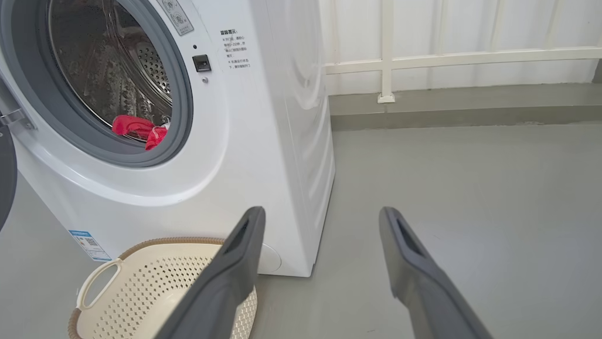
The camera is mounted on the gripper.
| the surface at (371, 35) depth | 111.5 centimeters. |
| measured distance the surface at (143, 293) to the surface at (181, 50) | 50.0 centimeters. |
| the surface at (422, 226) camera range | 68.6 centimeters. |
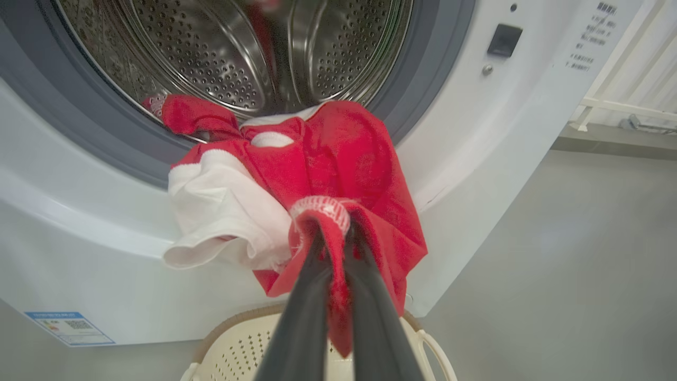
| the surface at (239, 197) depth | 20.6 centimeters. |
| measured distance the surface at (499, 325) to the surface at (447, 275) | 23.0 centimeters. |
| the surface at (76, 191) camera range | 21.4 centimeters. |
